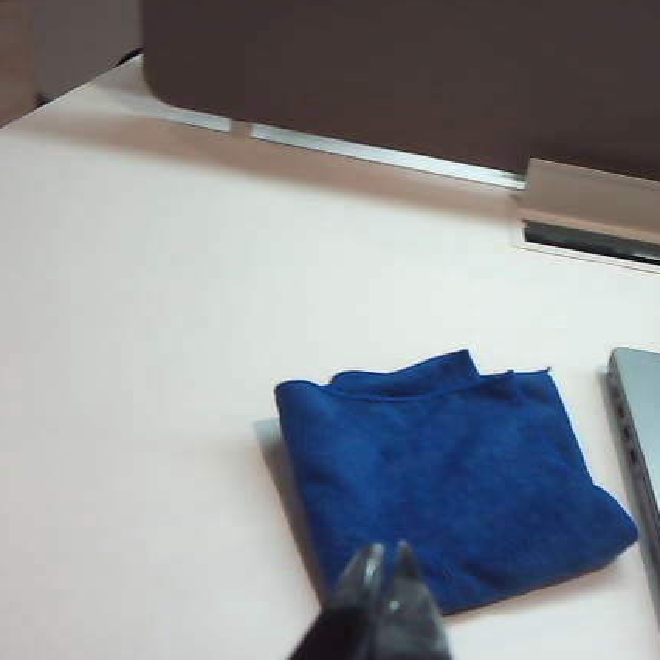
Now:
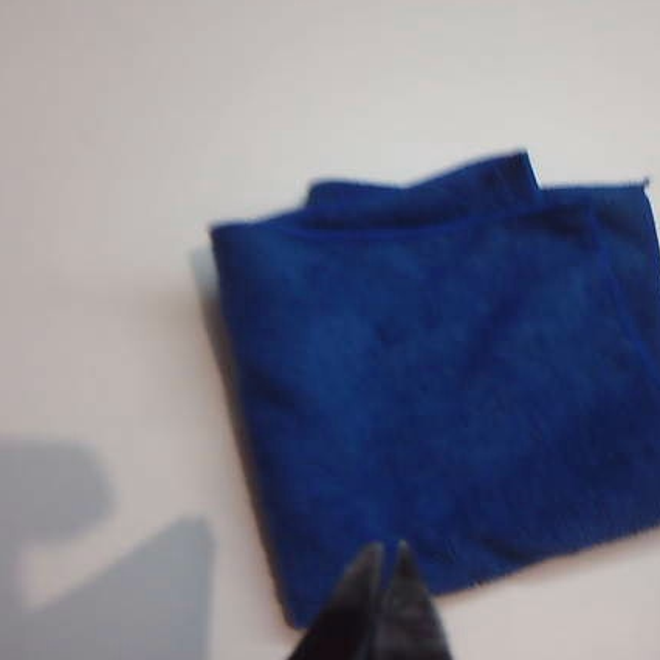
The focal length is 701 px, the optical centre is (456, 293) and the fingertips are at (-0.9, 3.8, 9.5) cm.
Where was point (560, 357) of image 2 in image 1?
[506, 468]
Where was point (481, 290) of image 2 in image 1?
[448, 432]
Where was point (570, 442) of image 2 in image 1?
[520, 512]
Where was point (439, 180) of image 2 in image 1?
[413, 367]
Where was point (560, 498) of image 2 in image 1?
[517, 542]
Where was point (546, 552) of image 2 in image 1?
[512, 574]
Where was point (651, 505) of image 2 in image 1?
[580, 541]
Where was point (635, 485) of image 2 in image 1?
[568, 530]
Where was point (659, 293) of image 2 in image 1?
[569, 432]
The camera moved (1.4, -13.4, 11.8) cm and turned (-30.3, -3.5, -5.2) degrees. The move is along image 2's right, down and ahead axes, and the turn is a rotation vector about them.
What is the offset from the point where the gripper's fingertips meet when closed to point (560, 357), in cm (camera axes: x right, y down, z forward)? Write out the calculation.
Same point in image 1: (506, 468)
Lens distortion: small
Corrected for the turn = (506, 468) rotated by (30.3, 3.5, 5.2) degrees = (552, 95)
Parallax in y = 95 − 357 = -262 px
Pixels from centre = 95 − 293 = -198 px
Depth = (focal length × move down − pixels from centre × move ahead) / parallax = (701 × (-13.4) − (-198) × 11.8) / (-262) = (-9393.4 − (-2336.4)) / (-262) = -7057 / (-262) = 26.9 cm
Right of the camera = (x − centre x) × depth / focal length = (560 − 456) × 26.9 / 701 = 4.0 cm
Down from the camera = (y − centre y) × depth / focal length = (357 − 293) × 26.9 / 701 = 2.5 cm
Offset = (right, down, depth) − fingertips = (4.0, 2.5, 26.9) − (-0.9, 3.8, 9.5) = (4.9, -1.3, 17.4) cm
Would closing now pinch that exact spot? no
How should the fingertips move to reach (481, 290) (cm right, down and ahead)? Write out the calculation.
Same point in image 1: (448, 432)
Lens distortion: small
Corrected for the turn = (448, 432) rotated by (30.3, 3.5, 5.2) degrees = (497, 52)
Parallax in y = 52 − 290 = -238 px
Pixels from centre = 52 − 293 = -241 px
Depth = (focal length × move down − pixels from centre × move ahead) / parallax = (701 × (-13.4) − (-241) × 11.8) / (-238) = (-9393.4 − (-2843.8)) / (-238) = -6549.6 / (-238) = 27.5 cm
Right of the camera = (x − centre x) × depth / focal length = (481 − 456) × 27.5 / 701 = 1.0 cm
Down from the camera = (y − centre y) × depth / focal length = (290 − 293) × 27.5 / 701 = -0.1 cm
Offset = (right, down, depth) − fingertips = (1.0, -0.1, 27.5) − (-0.9, 3.8, 9.5) = (1.9, -3.9, 18.0) cm
Would closing now pinch that exact spot? no
